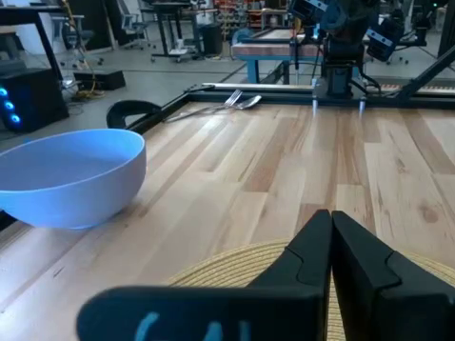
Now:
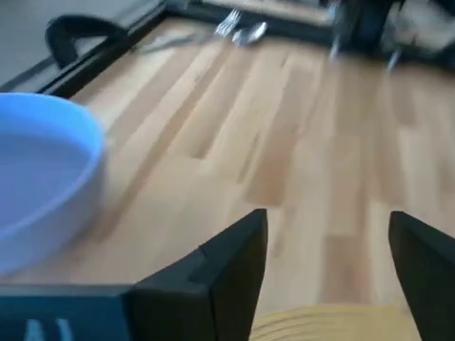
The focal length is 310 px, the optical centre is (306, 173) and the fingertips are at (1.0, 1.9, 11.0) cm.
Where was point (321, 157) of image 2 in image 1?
[301, 164]
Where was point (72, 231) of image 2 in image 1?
[115, 209]
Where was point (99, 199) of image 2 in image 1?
[137, 196]
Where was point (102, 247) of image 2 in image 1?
[140, 220]
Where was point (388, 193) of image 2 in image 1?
[353, 179]
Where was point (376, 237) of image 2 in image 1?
[341, 203]
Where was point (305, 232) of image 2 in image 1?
[285, 203]
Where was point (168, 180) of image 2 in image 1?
[187, 185]
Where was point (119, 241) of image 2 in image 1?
[151, 216]
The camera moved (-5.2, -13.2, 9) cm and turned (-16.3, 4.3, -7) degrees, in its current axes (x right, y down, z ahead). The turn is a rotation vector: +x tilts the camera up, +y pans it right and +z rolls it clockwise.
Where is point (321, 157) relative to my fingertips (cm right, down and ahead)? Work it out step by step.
In image 1: (301, 164)
Lens distortion: small
Corrected for the turn = (301, 164) rotated by (16.3, -4.3, 7) degrees = (284, 70)
Parallax in y = 70 - 157 = -87 px
Pixels from centre = 70 - 173 = -103 px
Depth = (focal length * move down - pixels from centre * move ahead) / parallax = (310 * (-13.2) - (-103) * 9) / (-87) = (-4092 - (-927)) / (-87) = -3165 / (-87) = 36.4 cm
Right of the camera = (x - centre x) * depth / focal length = (321 - 306) * 36.4 / 310 = 1.8 cm
Down from the camera = (y - centre y) * depth / focal length = (157 - 173) * 36.4 / 310 = -1.9 cm
From the fingertips = (right, down, depth) - fingertips = (1.8, -1.9, 36.4) - (1.0, 1.9, 11.0) = (0.8, -3.8, 25.4) cm
Between the fingers? no
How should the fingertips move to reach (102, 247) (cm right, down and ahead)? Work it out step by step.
In image 1: (140, 220)
Lens distortion: small
Corrected for the turn = (140, 220) rotated by (16.3, -4.3, 7) degrees = (108, 108)
Parallax in y = 108 - 247 = -139 px
Pixels from centre = 108 - 173 = -65 px
Depth = (focal length * move down - pixels from centre * move ahead) / parallax = (310 * (-13.2) - (-65) * 9) / (-139) = (-4092 - (-585)) / (-139) = -3507 / (-139) = 25.2 cm
Right of the camera ≈ -16.9 cm
Down from the camera ≈ 6.0 cm
From the fingertips = (right, down, depth) - fingertips = (-16.9, 6.0, 25.2) - (1.0, 1.9, 11.0) = (-17.9, 4.1, 14.2) cm
Between the fingers? no
